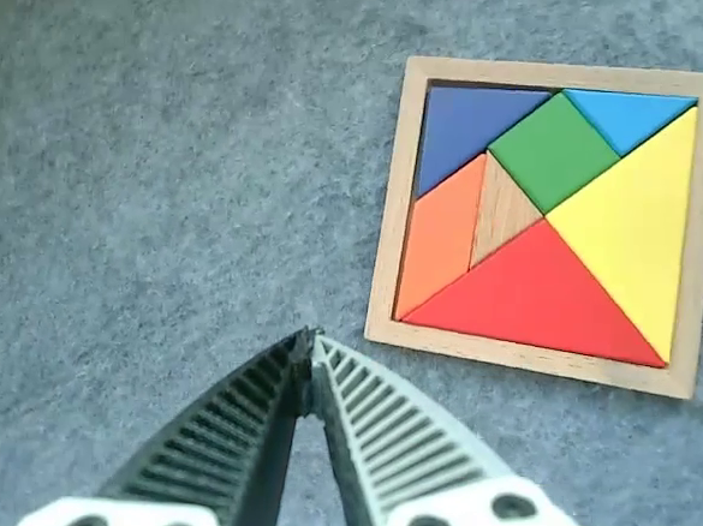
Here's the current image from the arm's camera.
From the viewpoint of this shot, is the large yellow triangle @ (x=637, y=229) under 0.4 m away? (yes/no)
yes
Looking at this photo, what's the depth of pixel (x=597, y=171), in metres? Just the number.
0.21
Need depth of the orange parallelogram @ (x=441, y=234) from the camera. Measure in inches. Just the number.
9
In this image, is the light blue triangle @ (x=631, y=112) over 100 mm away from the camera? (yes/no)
yes
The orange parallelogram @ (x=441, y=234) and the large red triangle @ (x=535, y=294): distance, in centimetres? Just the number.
4
